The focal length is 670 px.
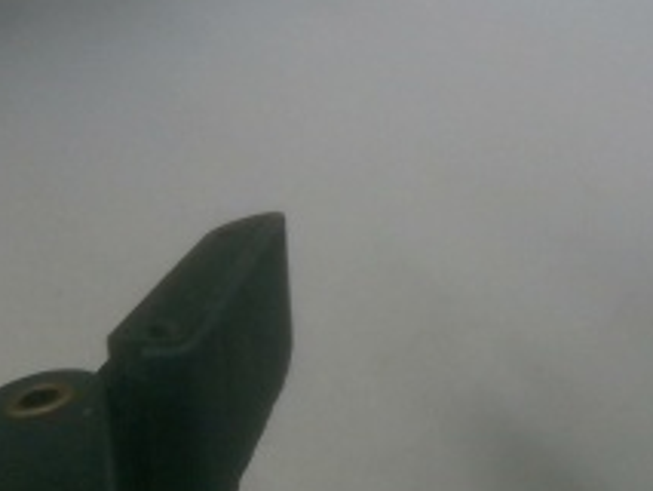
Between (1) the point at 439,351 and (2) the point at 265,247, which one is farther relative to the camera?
(1) the point at 439,351

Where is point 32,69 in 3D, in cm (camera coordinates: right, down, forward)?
(-10.8, -6.7, 26.7)

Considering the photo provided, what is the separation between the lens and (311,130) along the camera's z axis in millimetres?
219

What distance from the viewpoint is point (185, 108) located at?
9.34 inches

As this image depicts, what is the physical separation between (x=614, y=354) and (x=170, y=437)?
115 mm

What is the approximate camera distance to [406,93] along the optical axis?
0.224 m

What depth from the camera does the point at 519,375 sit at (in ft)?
0.497

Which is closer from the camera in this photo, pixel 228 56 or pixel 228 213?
pixel 228 213

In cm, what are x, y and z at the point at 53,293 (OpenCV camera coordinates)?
(-7.1, 1.2, 19.3)

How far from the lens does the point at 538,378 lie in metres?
0.150

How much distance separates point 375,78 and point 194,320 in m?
0.175

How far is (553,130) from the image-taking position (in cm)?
20.1

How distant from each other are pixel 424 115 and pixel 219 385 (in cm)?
15.8

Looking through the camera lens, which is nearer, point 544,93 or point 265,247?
point 265,247

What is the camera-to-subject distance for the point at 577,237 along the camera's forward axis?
173 mm

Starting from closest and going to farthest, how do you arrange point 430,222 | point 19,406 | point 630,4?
1. point 19,406
2. point 430,222
3. point 630,4

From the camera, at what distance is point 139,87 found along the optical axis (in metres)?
0.249

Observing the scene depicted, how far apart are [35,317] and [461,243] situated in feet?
0.372

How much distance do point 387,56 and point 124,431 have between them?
19.3cm

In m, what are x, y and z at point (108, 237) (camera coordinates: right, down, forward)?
(-0.061, -0.003, 0.203)

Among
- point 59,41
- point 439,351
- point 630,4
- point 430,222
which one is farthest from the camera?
point 59,41

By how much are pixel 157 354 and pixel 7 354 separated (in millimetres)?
131

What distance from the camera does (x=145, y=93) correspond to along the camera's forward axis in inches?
9.68
